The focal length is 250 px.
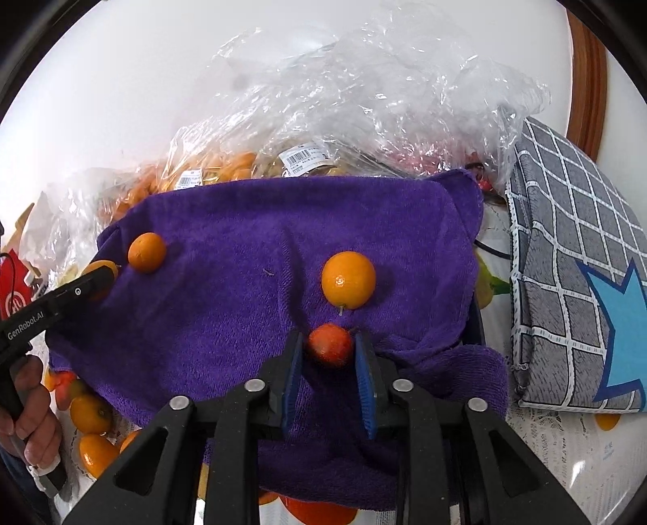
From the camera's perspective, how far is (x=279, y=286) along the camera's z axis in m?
0.159

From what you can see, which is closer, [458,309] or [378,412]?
[378,412]

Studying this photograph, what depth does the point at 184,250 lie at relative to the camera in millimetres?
208

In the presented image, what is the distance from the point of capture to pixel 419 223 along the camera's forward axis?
175mm

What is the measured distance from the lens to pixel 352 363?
0.390 ft

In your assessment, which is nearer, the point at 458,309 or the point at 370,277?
the point at 458,309

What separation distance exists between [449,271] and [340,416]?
9.7cm

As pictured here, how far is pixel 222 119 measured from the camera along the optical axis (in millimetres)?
272

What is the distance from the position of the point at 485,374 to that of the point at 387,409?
0.049 meters

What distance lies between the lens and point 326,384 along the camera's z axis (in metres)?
0.111

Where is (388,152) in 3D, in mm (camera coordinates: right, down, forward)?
(60, -121, 220)

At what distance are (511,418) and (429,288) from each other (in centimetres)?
9.7

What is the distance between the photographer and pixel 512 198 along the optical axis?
16.2 centimetres

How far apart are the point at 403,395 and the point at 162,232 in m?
0.279

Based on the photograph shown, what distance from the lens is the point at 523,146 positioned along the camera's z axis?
0.158 meters

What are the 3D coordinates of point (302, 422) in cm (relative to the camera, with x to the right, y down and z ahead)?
(-1.2, 6.8, 10.1)

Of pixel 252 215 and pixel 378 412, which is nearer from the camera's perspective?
pixel 378 412
